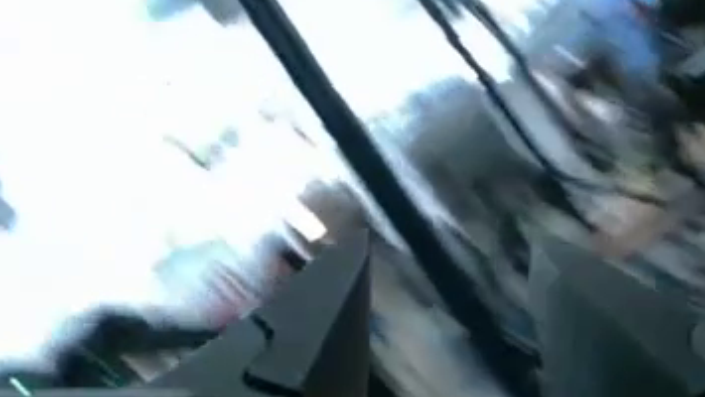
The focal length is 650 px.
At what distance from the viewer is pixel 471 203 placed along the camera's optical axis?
2.661 meters

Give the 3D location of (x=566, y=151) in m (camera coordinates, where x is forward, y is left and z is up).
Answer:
(2.613, -0.893, 0.195)

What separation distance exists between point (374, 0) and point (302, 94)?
2032 millimetres

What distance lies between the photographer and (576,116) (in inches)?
103.06

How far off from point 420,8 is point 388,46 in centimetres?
21.0

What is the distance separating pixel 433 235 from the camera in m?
0.795

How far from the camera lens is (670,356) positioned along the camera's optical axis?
0.213ft

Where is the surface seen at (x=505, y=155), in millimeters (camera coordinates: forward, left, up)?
(2641, -639, 180)

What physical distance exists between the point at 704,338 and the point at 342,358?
4.0 centimetres

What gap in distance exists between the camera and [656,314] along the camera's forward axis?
0.074m

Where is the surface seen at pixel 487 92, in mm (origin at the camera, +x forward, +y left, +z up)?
(2653, -570, 448)

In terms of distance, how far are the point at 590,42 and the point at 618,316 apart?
2.833 meters

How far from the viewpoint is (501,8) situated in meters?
2.665

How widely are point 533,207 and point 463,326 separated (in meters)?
1.824

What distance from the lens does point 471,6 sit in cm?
266.9

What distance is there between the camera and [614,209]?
7.105ft

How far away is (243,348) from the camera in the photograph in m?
0.068

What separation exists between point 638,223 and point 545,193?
2.263 feet
